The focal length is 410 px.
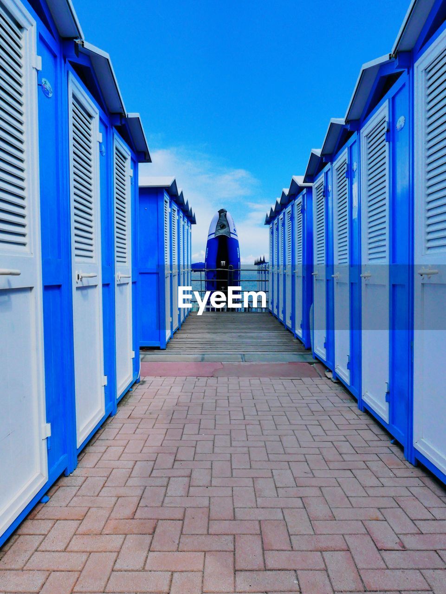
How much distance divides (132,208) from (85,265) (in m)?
1.80

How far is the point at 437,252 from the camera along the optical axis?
2365 mm

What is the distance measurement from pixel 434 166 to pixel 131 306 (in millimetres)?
3187

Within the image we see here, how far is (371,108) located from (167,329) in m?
4.76

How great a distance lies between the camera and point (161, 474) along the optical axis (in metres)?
2.58

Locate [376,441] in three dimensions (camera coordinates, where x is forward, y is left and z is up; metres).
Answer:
(3.07, -1.15, -1.08)

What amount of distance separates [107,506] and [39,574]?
0.52 m

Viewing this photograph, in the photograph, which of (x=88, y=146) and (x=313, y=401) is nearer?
(x=88, y=146)

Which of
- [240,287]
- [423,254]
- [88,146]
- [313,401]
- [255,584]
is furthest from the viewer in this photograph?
[240,287]

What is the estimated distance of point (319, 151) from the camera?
4988 millimetres

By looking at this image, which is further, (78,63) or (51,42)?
(78,63)

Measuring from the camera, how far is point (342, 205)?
4.36 metres

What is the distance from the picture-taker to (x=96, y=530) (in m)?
2.00

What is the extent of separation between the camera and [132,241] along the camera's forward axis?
455 centimetres

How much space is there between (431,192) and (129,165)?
3.02 m

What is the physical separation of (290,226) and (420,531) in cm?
625

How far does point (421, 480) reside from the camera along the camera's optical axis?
2490 mm

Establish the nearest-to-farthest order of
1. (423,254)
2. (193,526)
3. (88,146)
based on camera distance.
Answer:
(193,526) → (423,254) → (88,146)

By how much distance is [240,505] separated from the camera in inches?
87.6

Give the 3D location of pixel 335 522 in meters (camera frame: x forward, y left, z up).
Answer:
(2.06, -0.57, -1.14)

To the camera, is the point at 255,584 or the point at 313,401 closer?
the point at 255,584

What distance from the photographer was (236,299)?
1298 centimetres

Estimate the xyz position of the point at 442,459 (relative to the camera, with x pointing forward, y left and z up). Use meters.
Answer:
(2.32, -1.24, -0.92)
